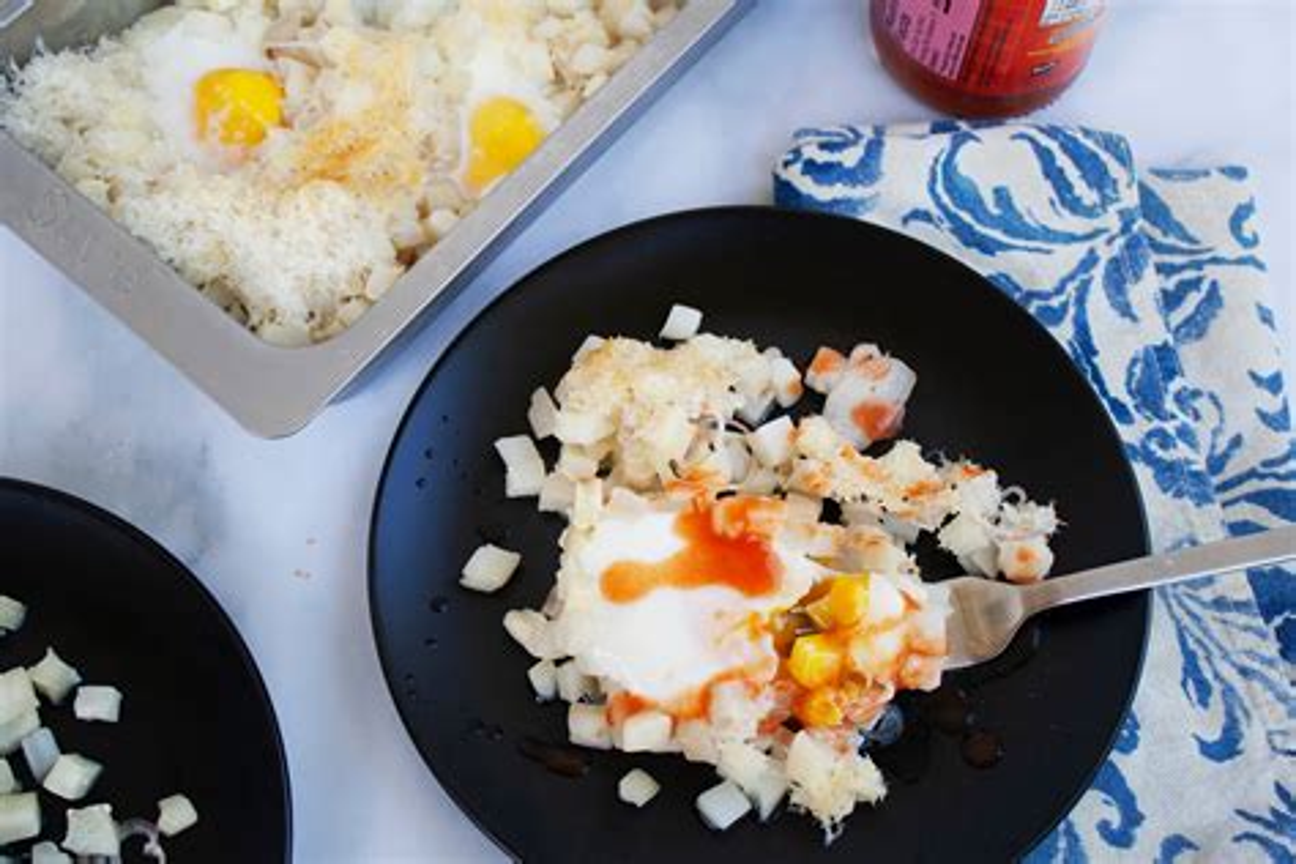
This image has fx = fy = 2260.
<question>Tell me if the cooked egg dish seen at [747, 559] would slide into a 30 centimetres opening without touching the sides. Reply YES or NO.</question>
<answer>YES</answer>
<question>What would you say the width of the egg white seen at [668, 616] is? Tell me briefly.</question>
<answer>Probably around 6.6 centimetres.</answer>
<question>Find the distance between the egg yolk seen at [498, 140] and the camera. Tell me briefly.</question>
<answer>Maybe 81.0 centimetres.</answer>
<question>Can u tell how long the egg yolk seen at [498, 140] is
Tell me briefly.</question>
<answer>Looks like 3.5 centimetres.</answer>
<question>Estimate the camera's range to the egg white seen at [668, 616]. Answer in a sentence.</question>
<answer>The egg white seen at [668, 616] sits about 71.8 centimetres away.</answer>
